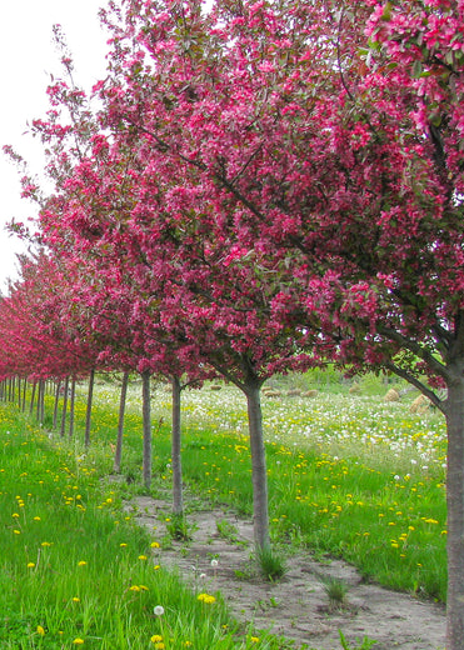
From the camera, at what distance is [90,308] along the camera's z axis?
843cm

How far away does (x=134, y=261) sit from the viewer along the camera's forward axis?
5694 millimetres

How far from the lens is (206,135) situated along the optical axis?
14.2 feet

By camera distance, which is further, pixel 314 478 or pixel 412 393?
pixel 412 393

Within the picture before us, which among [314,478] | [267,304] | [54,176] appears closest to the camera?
[267,304]

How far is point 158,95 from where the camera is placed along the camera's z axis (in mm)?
4994

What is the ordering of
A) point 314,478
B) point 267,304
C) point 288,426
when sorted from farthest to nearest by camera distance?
point 288,426 → point 314,478 → point 267,304

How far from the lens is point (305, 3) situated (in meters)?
5.64

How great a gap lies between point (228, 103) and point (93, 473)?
821 centimetres

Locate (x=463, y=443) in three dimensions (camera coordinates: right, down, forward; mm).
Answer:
(1640, 837, 4382)

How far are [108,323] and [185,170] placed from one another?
3979mm

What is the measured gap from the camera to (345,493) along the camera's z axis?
966 cm

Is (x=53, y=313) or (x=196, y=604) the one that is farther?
(x=53, y=313)

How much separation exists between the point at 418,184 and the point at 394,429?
14.3 metres

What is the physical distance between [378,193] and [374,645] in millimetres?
3401

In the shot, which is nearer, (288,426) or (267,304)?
(267,304)

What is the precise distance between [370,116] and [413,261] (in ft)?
3.24

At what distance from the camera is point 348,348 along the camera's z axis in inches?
165

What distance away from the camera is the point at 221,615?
4.49m

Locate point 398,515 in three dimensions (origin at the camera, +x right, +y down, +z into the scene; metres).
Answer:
(2.20, 2.53, 8.20)

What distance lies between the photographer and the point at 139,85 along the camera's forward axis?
16.5 feet

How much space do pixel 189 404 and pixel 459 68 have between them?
2669 cm

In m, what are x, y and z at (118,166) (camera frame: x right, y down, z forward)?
(-1.18, -1.64, 6.51)
